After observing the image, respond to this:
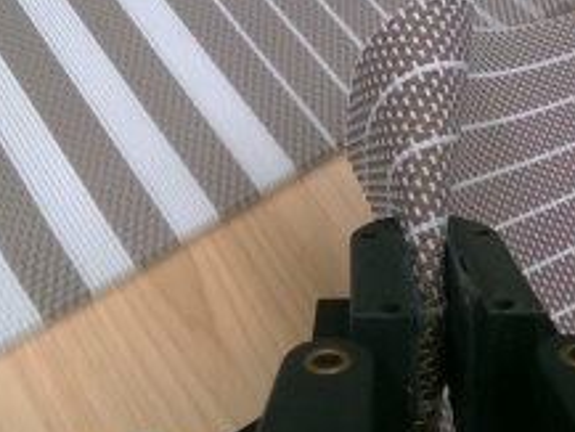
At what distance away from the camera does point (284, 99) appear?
6.29 inches

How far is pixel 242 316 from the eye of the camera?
0.138 meters

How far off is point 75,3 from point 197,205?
0.240ft

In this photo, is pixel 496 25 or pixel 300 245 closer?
pixel 300 245

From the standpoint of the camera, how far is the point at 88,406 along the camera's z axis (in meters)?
0.131

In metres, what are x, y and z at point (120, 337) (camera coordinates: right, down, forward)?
(-0.037, 0.028, 0.137)

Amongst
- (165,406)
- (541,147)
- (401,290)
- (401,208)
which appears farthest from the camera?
(541,147)

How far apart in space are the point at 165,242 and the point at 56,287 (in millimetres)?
26

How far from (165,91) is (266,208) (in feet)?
0.143

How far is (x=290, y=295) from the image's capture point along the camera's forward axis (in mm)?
139

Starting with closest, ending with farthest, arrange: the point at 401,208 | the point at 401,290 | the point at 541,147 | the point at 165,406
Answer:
the point at 401,290, the point at 401,208, the point at 165,406, the point at 541,147

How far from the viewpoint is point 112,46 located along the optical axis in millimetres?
167

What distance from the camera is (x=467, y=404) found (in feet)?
0.240

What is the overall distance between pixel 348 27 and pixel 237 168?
5.5 centimetres

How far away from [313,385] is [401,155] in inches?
1.84

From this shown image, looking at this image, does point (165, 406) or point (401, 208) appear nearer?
point (401, 208)

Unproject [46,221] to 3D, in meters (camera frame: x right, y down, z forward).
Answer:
(-0.057, 0.001, 0.147)

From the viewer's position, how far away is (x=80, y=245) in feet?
0.475

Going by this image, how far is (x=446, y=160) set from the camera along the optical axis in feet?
0.309

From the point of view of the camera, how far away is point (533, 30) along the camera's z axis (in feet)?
0.552

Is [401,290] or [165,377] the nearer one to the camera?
[401,290]

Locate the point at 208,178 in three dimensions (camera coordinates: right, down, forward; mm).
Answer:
(-19, -9, 151)
